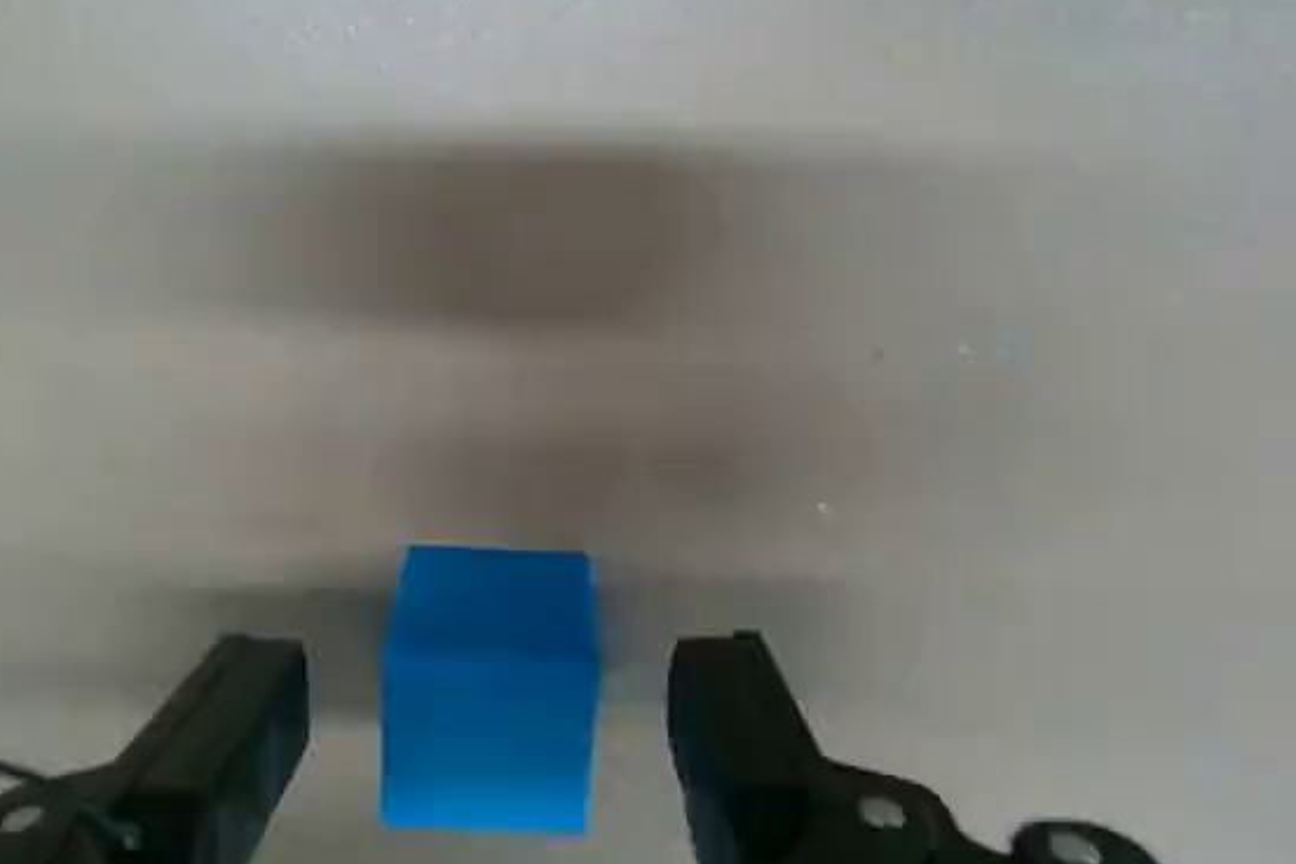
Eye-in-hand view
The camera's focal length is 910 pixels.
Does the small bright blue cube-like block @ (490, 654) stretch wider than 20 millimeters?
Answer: Yes
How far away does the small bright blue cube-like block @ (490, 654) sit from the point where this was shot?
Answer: Approx. 145 millimeters
